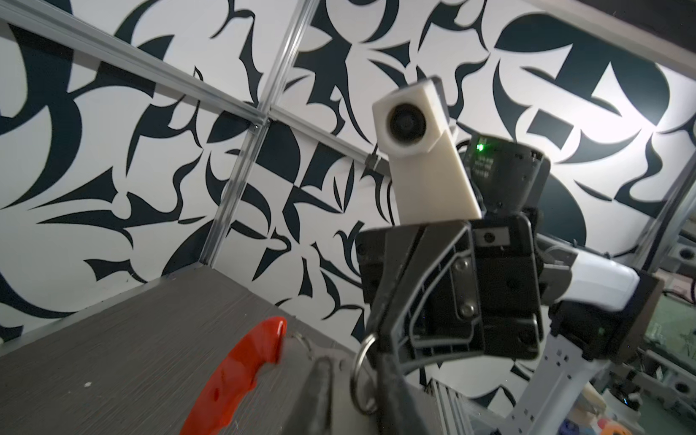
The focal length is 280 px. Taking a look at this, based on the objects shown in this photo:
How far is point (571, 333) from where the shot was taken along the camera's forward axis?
1.364 feet

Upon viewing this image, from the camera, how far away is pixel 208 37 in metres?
0.515

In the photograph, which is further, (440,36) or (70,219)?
(440,36)

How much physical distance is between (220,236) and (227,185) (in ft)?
0.478

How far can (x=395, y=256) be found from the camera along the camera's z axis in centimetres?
13.8

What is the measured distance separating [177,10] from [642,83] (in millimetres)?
999

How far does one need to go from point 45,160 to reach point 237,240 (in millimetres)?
493

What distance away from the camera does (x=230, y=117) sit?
26.82 inches

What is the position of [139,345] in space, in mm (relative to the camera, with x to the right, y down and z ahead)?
(-355, 204, 492)

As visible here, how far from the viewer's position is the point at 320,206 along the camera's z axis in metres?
0.799

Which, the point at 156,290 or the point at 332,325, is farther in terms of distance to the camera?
the point at 332,325

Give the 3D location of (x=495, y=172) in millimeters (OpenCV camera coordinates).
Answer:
(113, -32, 214)

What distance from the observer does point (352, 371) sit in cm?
8.3

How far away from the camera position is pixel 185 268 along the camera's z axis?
745 mm

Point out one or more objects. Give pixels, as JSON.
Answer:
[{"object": "keyring", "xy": [360, 379]}]

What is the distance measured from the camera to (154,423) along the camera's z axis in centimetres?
40.1

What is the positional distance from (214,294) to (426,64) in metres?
0.759

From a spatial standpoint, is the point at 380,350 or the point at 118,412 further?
the point at 118,412
